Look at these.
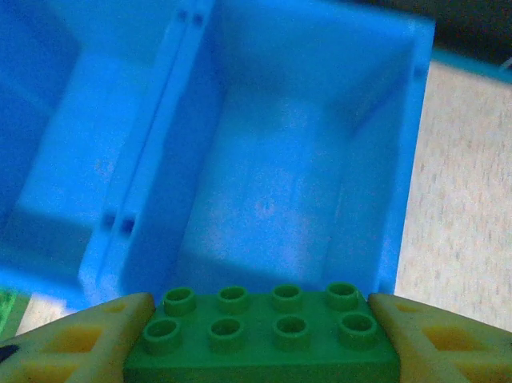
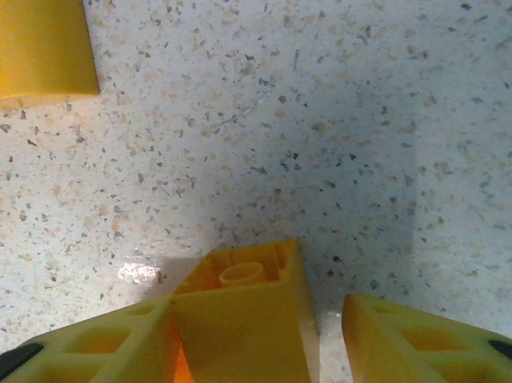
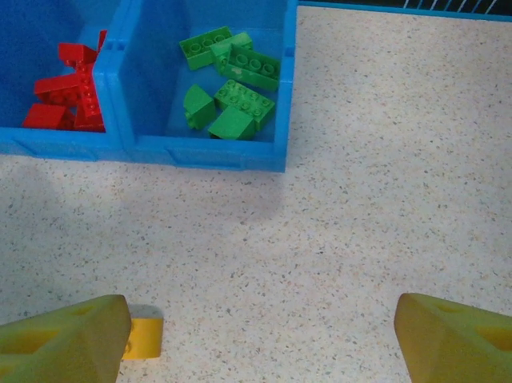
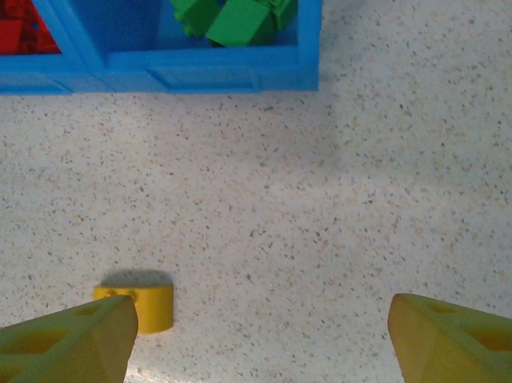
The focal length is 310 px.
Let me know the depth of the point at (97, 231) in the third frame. 12.5 inches
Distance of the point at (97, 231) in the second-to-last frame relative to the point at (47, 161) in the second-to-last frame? 4.4 inches
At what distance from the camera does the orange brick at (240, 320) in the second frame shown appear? 3.0 inches
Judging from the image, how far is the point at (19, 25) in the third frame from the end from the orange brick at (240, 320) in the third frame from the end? 4.0 inches
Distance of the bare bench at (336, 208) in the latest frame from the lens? 8.8 inches
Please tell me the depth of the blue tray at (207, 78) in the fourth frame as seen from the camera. 8.3 inches
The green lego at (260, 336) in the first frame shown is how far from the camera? 2.9 inches
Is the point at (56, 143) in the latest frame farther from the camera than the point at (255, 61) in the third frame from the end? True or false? true
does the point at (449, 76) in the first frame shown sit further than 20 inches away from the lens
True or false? false
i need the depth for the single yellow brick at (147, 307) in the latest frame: 8.7 inches
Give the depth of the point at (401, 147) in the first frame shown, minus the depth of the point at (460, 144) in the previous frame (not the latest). -6.2 inches
